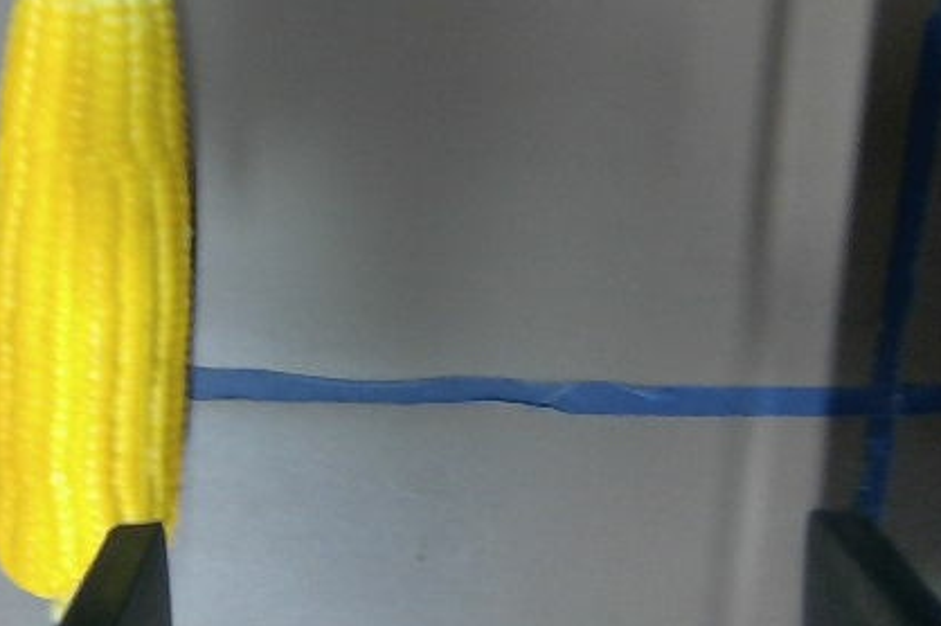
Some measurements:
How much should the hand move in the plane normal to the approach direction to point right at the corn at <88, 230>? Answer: 3.3 inches left; 1.3 inches up
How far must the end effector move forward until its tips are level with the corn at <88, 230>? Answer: About 3.4 inches
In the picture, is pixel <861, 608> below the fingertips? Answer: Yes
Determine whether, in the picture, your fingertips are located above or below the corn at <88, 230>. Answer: Below
